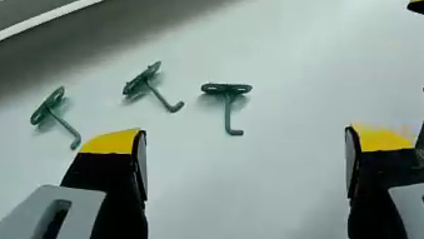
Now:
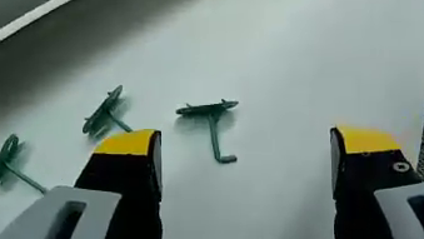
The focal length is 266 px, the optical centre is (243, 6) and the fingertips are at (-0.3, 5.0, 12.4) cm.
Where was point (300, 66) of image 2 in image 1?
[313, 69]
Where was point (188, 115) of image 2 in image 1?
[209, 93]
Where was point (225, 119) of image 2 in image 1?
[239, 100]
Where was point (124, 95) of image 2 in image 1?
[161, 70]
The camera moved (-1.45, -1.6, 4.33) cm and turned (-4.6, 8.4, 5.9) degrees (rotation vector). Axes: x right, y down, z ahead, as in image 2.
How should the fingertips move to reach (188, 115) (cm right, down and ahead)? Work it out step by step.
Match in image 1: (209, 93)
Lens distortion: too large to triangulate
Depth by eye: about 17.9 cm
Right of the camera: about -4.0 cm
Down from the camera: about 7.9 cm
Offset = (right, down, depth) - fingertips = (-4.0, 7.9, 17.9) - (-0.3, 5.0, 12.4) = (-3.7, 2.9, 5.5) cm
Between the fingers? no
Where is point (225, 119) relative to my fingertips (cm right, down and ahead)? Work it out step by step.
Match in image 1: (239, 100)
Lens distortion: small
With the camera's turn undone = (239, 100) rotated by (4.6, -8.4, -5.9) degrees = (209, 79)
Disparity in y = 79 - 119 = -40 px
Pixels from centre = 79 - 6 = 73 px
Depth = (focal length * move down - pixels from centre * move ahead) / disparity = (266 * (-1.6) - 73 * 4.33) / (-40) = (-425.6 - 316.09) / (-40) = -741.69 / (-40) = 18.5 cm
Right of the camera: about -1.3 cm
Down from the camera: about 8.4 cm
Offset = (right, down, depth) - fingertips = (-1.3, 8.4, 18.5) - (-0.3, 5.0, 12.4) = (-1.0, 3.4, 6.1) cm
Between the fingers? no
